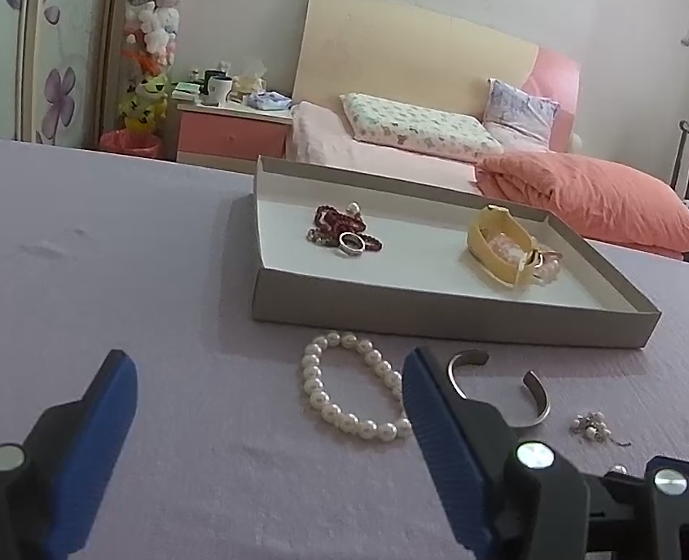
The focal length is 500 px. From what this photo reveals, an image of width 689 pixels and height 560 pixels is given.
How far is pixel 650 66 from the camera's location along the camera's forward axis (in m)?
2.435

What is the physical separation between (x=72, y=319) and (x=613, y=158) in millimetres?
3142

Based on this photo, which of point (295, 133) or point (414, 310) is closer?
point (414, 310)

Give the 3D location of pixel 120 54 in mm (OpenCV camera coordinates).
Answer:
(-946, -971, 1844)

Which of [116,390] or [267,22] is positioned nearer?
[116,390]

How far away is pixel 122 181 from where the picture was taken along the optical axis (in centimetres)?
41.2

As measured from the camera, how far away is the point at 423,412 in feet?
0.349

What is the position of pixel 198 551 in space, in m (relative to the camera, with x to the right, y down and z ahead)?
(-0.049, 0.100, 0.158)

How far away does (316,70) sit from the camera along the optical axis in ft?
6.885

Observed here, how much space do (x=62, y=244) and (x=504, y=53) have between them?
2.411 metres

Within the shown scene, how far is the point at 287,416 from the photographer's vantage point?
0.231 metres

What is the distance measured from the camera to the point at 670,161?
279.3 centimetres

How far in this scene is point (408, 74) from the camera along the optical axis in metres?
2.180

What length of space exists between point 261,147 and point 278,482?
74.68 inches

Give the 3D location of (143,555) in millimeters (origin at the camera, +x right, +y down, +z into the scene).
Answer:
(-67, 101, 149)

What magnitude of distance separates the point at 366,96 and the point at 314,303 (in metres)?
1.990

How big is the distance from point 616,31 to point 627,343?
276.3 cm

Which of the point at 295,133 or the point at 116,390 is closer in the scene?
the point at 116,390

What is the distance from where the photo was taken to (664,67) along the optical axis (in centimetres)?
245.2

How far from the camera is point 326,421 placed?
0.233 m

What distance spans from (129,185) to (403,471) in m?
0.336

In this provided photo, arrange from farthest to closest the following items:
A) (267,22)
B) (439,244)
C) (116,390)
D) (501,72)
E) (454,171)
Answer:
(501,72) > (267,22) > (454,171) > (439,244) > (116,390)

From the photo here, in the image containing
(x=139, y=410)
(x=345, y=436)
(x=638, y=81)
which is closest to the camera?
(x=139, y=410)
